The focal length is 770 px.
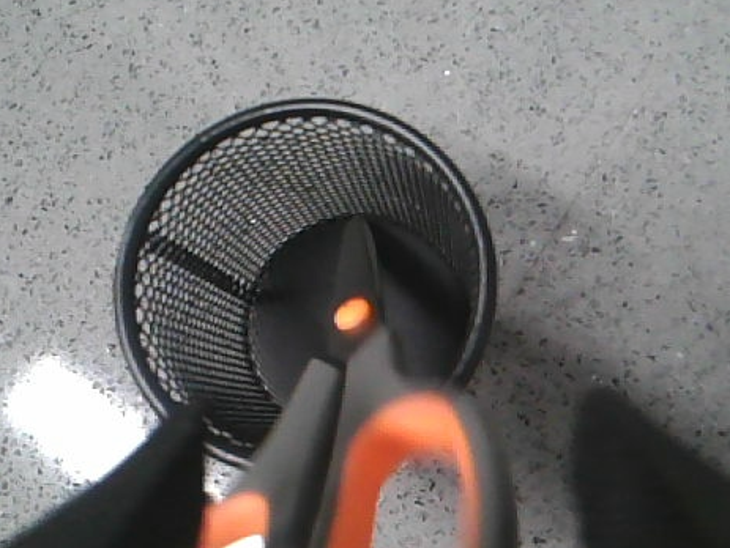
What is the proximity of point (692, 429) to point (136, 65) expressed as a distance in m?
0.24

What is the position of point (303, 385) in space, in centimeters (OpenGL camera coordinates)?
(-1.2, -2.2, -15.8)

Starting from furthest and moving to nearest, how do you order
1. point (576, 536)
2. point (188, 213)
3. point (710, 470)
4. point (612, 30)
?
point (612, 30) → point (576, 536) → point (188, 213) → point (710, 470)

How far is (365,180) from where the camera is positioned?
220 millimetres

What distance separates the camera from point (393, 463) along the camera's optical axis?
0.435 ft

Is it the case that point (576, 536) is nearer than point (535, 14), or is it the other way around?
point (576, 536)

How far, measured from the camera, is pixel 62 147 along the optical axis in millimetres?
297

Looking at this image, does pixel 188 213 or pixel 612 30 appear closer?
pixel 188 213

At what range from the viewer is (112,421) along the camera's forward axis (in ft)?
0.89

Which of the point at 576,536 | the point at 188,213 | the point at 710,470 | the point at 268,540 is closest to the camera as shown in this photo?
the point at 710,470

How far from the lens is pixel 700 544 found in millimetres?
75

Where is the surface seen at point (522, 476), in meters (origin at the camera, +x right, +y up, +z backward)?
(0.051, -0.066, -0.253)

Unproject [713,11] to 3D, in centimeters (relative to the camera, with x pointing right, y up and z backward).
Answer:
(12.8, 9.7, -27.8)

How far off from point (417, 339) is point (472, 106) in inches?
4.00

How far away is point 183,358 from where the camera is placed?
0.21 meters

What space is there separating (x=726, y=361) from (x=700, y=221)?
0.05 m

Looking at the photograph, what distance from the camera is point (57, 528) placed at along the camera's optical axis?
0.271 feet

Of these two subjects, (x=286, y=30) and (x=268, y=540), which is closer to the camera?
(x=268, y=540)

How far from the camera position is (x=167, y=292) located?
20.7 centimetres

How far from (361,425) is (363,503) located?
1.5cm

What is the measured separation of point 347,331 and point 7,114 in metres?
0.19

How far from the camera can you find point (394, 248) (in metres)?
0.23
